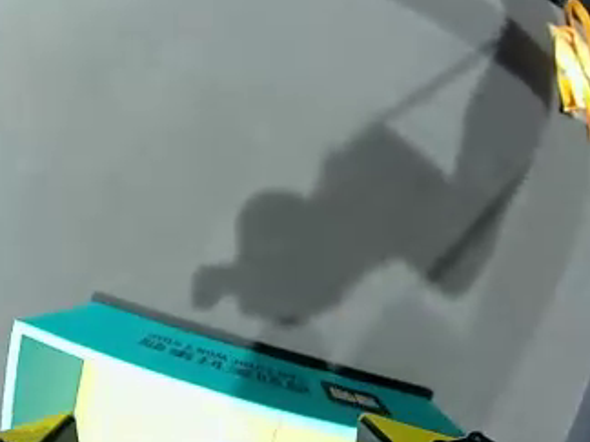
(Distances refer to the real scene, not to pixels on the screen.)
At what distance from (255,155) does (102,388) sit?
0.940 feet

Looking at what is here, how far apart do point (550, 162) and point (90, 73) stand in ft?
1.863

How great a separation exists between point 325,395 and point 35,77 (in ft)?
1.546

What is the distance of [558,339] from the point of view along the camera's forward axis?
1.298ft

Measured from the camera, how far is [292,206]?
0.377 metres

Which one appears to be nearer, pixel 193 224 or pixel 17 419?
pixel 17 419

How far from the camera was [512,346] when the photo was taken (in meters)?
0.387

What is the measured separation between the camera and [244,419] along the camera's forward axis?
0.345 meters

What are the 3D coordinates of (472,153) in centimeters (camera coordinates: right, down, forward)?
(20.4, -8.2, 40.5)

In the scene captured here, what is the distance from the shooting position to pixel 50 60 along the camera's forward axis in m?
0.374

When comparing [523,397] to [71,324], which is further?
[523,397]

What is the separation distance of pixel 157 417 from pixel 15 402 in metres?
0.162

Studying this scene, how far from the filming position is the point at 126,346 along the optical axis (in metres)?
0.246

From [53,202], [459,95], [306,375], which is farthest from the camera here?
[459,95]

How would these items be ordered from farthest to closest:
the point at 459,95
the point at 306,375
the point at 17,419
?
the point at 459,95 → the point at 306,375 → the point at 17,419

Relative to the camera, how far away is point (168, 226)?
0.363 metres

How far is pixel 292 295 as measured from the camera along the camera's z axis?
0.367 m

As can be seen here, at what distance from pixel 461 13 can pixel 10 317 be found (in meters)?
0.674

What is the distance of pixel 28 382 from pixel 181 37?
0.381 m

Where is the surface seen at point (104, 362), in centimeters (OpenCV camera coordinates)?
(-12.1, 8.9, 21.4)

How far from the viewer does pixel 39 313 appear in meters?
0.338

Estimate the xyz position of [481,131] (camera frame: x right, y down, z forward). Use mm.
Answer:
(221, -111, 410)

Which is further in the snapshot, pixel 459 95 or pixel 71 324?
pixel 459 95
